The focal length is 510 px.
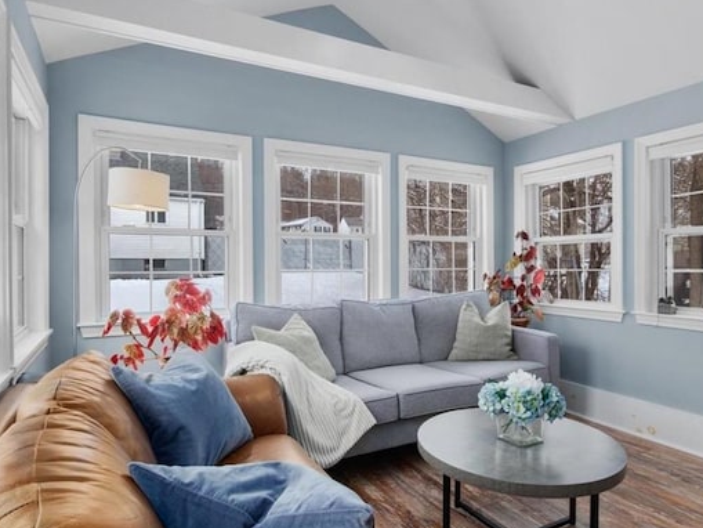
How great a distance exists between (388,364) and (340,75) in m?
1.95

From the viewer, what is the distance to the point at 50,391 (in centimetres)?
141

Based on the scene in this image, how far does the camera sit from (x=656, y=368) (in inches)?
134

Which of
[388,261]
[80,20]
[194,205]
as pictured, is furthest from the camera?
[388,261]

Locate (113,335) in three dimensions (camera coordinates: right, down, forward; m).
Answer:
(-1.50, 0.45, 3.27)

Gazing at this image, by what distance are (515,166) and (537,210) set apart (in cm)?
45

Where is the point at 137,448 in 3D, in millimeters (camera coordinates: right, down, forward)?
(-601, 519, 1457)

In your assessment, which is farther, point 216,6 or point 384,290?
point 384,290

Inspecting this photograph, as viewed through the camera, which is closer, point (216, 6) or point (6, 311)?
point (6, 311)

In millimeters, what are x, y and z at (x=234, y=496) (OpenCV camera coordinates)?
(-227, 452, 1000)

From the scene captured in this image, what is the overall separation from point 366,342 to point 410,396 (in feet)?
2.17

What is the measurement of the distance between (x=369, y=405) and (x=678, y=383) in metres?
2.11

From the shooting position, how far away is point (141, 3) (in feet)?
8.39

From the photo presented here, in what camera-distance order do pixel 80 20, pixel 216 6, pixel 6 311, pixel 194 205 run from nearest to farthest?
pixel 6 311 < pixel 80 20 < pixel 216 6 < pixel 194 205

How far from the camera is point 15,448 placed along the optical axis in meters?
1.04

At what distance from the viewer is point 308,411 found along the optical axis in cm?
253

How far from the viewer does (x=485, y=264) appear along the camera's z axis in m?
4.67

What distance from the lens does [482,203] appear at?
15.4 feet

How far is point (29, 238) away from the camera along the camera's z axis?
9.33 feet

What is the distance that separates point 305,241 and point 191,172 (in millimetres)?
969

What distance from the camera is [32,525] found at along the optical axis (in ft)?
2.54

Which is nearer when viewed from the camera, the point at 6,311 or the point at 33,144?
the point at 6,311

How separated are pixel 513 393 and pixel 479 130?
10.4 feet
